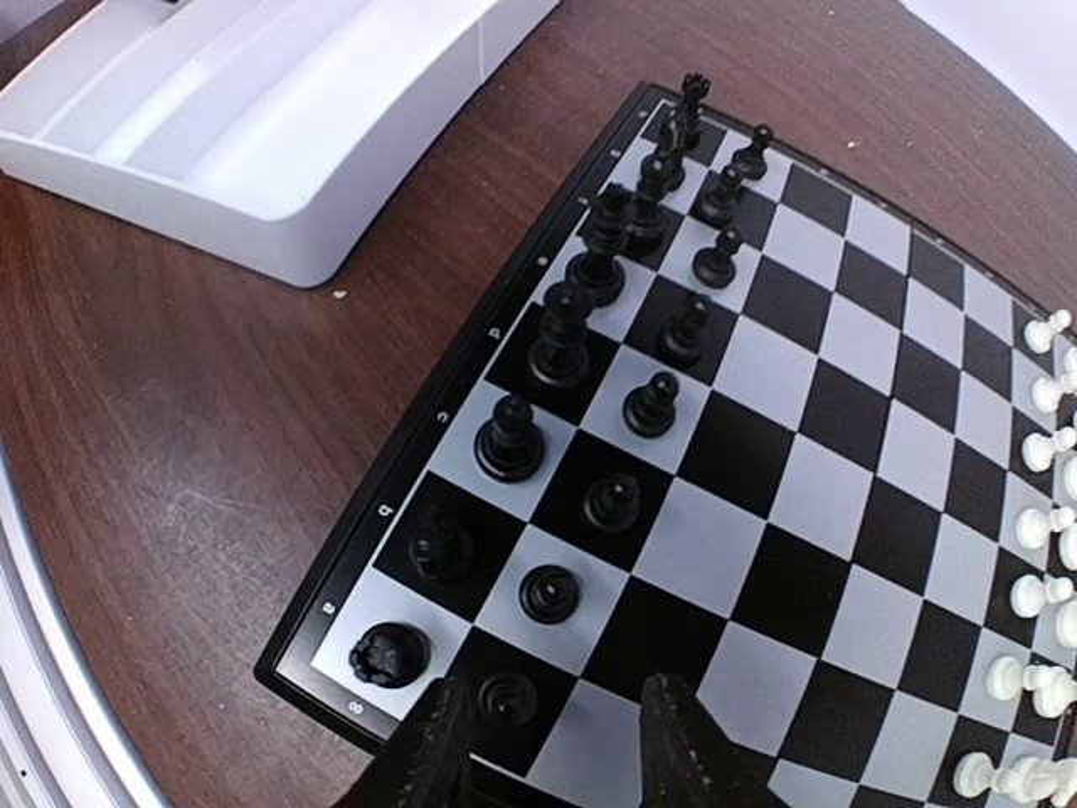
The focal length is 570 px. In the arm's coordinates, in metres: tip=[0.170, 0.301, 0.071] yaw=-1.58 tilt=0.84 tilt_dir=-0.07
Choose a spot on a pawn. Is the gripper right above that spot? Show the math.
Pawn: at (712, 265)
Spot straight below the gripper: (543, 687)
Gap right in the image ~ 0.058 m
Gap up in the image ~ 0.128 m
Image right, in the arm's axes = (cos(yaw), sin(yaw)) = (cos(-1.58), sin(-1.58)) = (-0.009, -1.000)
Image up, in the arm's axes = (-sin(yaw), cos(yaw)) = (1.000, -0.009)
Move = gap right * image right + gap up * image up = 0.058 * (-0.009, -1.000) + 0.128 * (1.000, -0.009) = (0.127, -0.059) m
Goal = tip + move = (0.170, 0.301) + (0.127, -0.059) = (0.297, 0.242) m
Distance to move = sqrt(0.127**2 + (-0.059)**2) = 0.140 m
Lined up (within 0.02 m)? 0.140 >= 0.02, so no
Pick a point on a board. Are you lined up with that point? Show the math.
Board: at (820, 559)
Spot straight below the gripper: (543, 687)
Gap right in the image ~ 0.084 m
Gap up in the image ~ 0.031 m
Image right, in the arm's axes = (cos(yaw), sin(yaw)) = (cos(-1.58), sin(-1.58)) = (-0.009, -1.000)
Image up, in the arm's axes = (-sin(yaw), cos(yaw)) = (1.000, -0.009)
Move = gap right * image right + gap up * image up = 0.084 * (-0.009, -1.000) + 0.031 * (1.000, -0.009) = (0.030, -0.084) m
Goal = tip + move = (0.170, 0.301) + (0.030, -0.084) = (0.200, 0.217) m
Distance to move = sqrt(0.030**2 + (-0.084)**2) = 0.089 m
Lined up (within 0.02 m)? 0.089 >= 0.02, so no
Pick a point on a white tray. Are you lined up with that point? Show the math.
White tray: at (248, 130)
Spot straight below the gripper: (543, 687)
Gap right in the image ~ -0.137 m
Gap up in the image ~ 0.222 m
Image right, in the arm's axes = (cos(yaw), sin(yaw)) = (cos(-1.58), sin(-1.58)) = (-0.009, -1.000)
Image up, in the arm's axes = (-sin(yaw), cos(yaw)) = (1.000, -0.009)
Move = gap right * image right + gap up * image up = -0.137 * (-0.009, -1.000) + 0.222 * (1.000, -0.009) = (0.223, 0.135) m
Goal = tip + move = (0.170, 0.301) + (0.223, 0.135) = (0.393, 0.436) m
Distance to move = sqrt(0.223**2 + 0.135**2) = 0.261 m
Lined up (within 0.02 m)? 0.261 >= 0.02, so no
